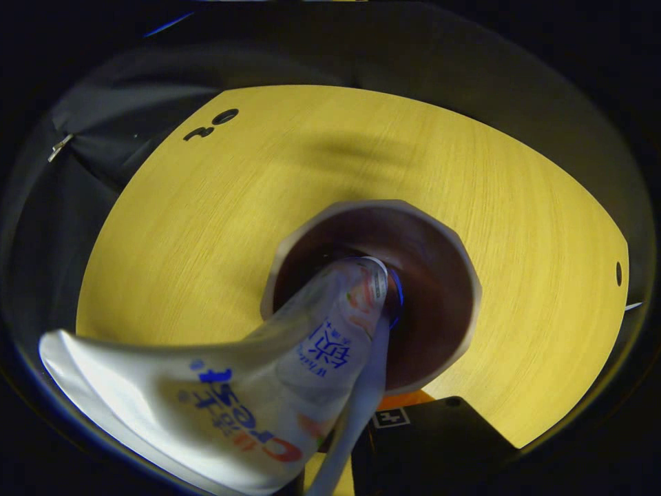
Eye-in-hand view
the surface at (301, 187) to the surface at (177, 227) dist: 16.6 centimetres.
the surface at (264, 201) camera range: 22.5 centimetres.
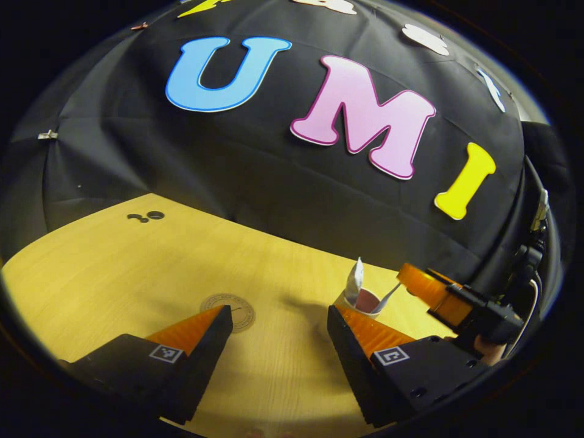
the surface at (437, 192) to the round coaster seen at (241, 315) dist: 63.9 centimetres.
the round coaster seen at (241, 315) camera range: 27.7 centimetres.
